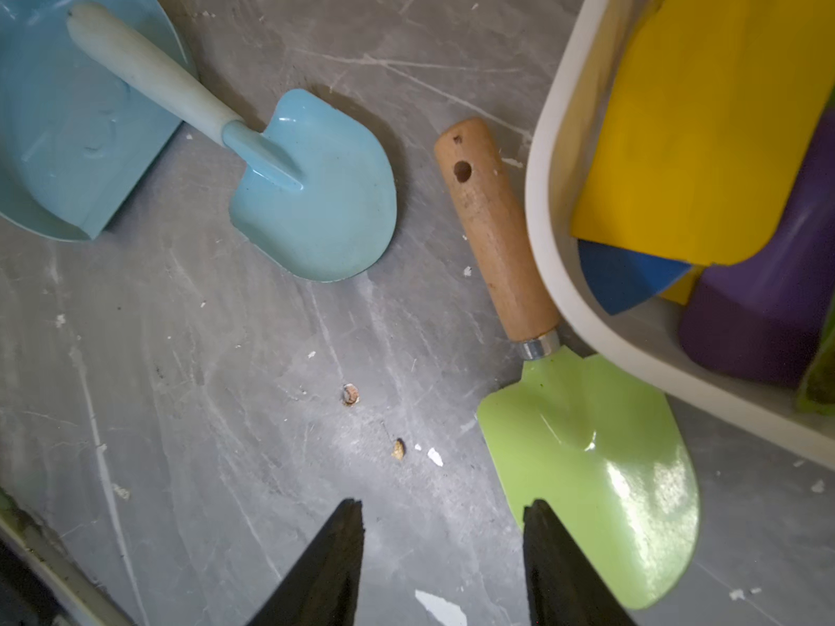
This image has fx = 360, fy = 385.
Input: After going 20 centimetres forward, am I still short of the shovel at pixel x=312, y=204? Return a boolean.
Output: False
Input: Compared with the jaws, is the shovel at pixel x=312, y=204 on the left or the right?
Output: Left.
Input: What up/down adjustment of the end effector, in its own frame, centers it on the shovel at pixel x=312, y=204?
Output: 5.5 centimetres up.
